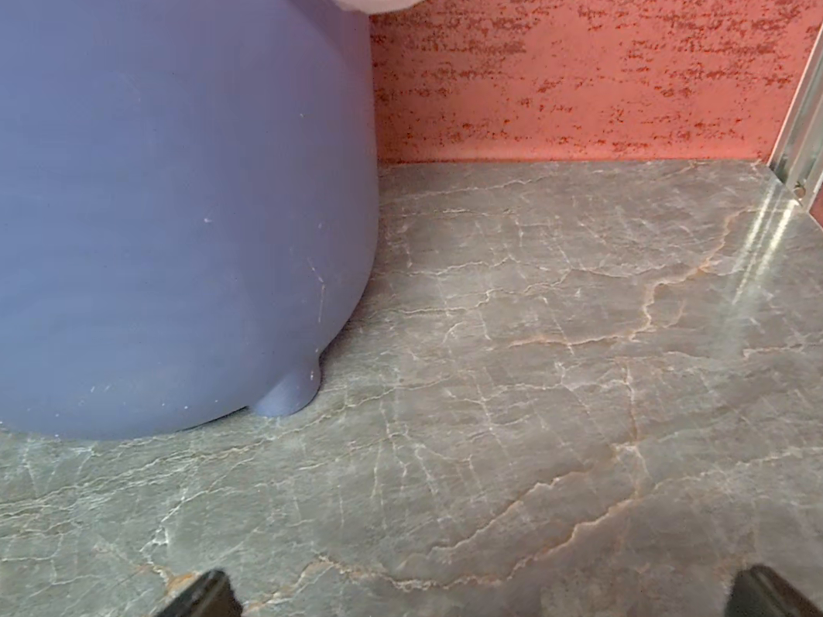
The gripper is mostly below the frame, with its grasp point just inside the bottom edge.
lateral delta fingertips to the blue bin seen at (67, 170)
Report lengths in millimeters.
106 millimeters left or so.
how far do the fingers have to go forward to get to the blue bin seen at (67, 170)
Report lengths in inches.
Around 2.7 inches forward.
